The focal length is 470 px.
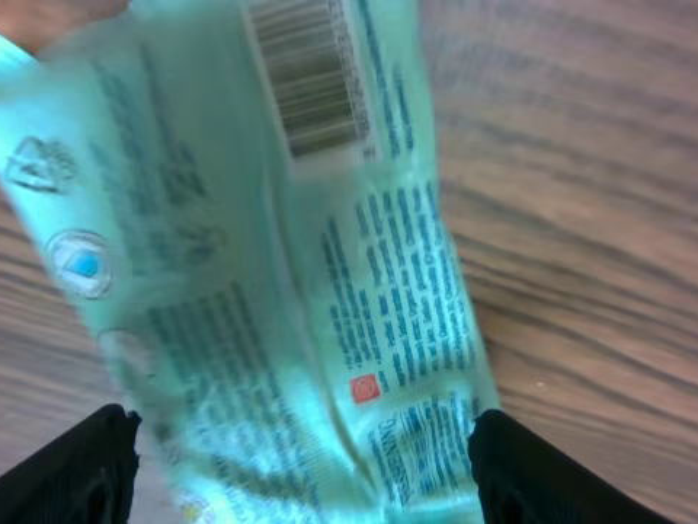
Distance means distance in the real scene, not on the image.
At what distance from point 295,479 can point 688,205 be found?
0.11m

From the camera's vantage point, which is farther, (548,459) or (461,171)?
(461,171)

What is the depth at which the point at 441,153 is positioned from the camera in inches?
4.00

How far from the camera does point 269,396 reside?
4.13 inches

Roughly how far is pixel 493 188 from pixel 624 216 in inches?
1.22

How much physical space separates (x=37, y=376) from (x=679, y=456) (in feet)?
0.55

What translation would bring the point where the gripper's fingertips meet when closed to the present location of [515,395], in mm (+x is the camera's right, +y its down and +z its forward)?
(49, -1, 28)

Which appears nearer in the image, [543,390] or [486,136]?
[486,136]

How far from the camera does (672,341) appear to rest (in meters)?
0.12

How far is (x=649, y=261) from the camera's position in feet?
0.37

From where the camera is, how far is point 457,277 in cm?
10.7

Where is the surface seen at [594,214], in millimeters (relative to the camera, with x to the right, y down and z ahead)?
(54, -11, 109)

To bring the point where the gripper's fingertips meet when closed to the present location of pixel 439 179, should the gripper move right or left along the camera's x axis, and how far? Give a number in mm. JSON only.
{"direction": "right", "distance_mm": 27}

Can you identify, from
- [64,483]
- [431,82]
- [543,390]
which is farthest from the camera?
[543,390]

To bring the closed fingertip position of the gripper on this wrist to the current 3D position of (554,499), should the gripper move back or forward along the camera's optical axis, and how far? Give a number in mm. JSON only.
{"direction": "back", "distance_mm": 27}

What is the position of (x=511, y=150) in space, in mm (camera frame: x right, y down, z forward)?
(34, -24, 103)

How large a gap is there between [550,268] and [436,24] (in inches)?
2.34

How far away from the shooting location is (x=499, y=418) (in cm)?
8.8

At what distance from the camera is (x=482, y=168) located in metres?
0.10

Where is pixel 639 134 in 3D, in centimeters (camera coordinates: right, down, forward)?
(6.1, -2.7, 10.4)

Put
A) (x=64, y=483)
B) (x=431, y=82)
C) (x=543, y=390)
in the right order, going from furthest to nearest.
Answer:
(x=543, y=390)
(x=431, y=82)
(x=64, y=483)

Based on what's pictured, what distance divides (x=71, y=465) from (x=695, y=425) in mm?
147

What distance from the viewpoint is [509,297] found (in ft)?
0.37

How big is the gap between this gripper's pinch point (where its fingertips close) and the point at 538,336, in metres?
0.06

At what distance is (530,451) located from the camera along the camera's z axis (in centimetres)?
7.6

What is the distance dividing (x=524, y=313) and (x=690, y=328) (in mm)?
42

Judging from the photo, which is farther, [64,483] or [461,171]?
[461,171]
